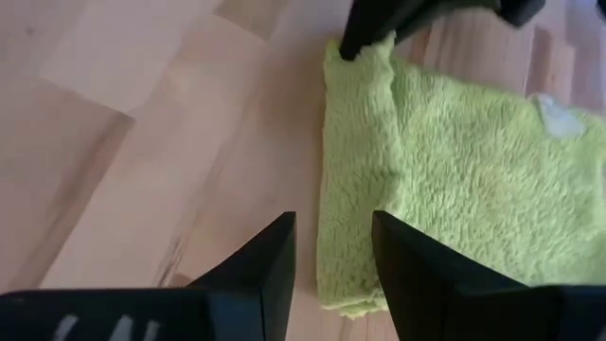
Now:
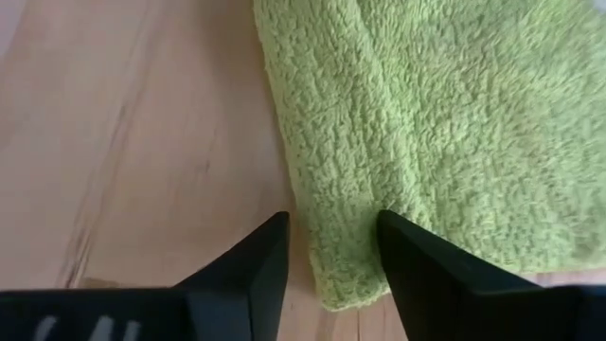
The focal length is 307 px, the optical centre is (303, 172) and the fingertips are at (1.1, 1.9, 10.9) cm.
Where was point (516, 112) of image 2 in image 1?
[489, 194]
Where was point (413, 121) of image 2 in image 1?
[419, 186]
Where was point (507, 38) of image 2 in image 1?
[489, 141]
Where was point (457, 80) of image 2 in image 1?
[452, 164]
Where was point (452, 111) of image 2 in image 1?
[446, 185]
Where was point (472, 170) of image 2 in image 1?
[452, 230]
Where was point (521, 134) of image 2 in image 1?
[490, 211]
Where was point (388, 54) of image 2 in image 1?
[410, 137]
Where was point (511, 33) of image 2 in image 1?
[492, 139]
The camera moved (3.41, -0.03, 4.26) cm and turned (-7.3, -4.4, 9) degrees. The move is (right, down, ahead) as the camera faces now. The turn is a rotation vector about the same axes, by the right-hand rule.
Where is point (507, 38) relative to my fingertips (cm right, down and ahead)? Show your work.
In image 1: (489, 141)
Lens distortion: small, but the parallax is too slight for a reliable depth
Depth by eye ≈ 13.9 cm
Right of the camera ≈ 9.4 cm
Down from the camera ≈ -6.1 cm
From the fingertips = (right, down, depth) - fingertips = (9.4, -6.1, 13.9) - (1.1, 1.9, 10.9) = (8.3, -8.0, 3.0) cm
If I closed now, would that point be between the fingertips? no
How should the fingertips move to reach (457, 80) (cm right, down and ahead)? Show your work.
In image 1: (452, 164)
Lens distortion: small
Without the rotation = (452, 164) rotated by (7.3, 4.4, -9) degrees = (479, 97)
Shift in x = 479 - 457 = 22 px
Pixels from centre = 479 - 303 = 176 px
Depth = (focal length × move right - pixels from centre × move ahead) / shift = (307 × 3.41 - 176 × 4.26) / 22 = (1046.87 - 749.76) / 22 = 297.11 / 22 = 13.5 cm
Right of the camera = (x - centre x) × depth / focal length = (457 - 303) × 13.5 / 307 = 6.8 cm
Down from the camera = (y - centre y) × depth / focal length = (80 - 172) × 13.5 / 307 = -4.0 cm
From the fingertips = (right, down, depth) - fingertips = (6.8, -4.0, 13.5) - (1.1, 1.9, 10.9) = (5.7, -5.9, 2.6) cm
If I closed now, would that point be between the fingertips? no
